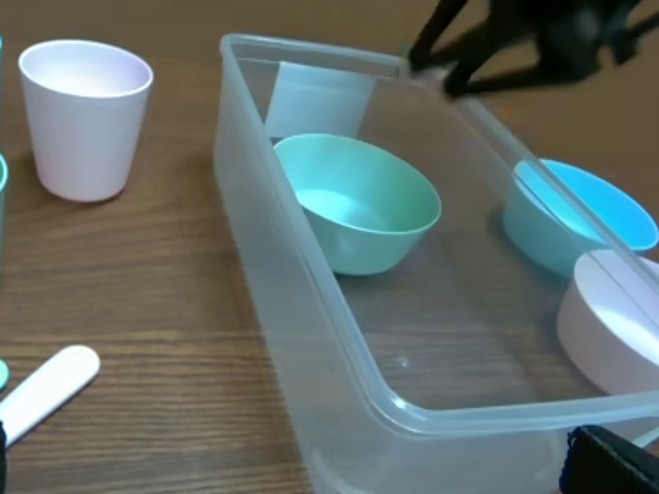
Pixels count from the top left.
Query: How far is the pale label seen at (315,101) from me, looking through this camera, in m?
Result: 0.443
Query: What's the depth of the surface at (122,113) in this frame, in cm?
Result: 32.4
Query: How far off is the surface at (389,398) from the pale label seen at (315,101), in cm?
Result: 30.4
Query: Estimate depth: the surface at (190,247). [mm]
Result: 362
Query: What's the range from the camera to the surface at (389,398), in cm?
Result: 18.8
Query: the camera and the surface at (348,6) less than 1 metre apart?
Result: yes
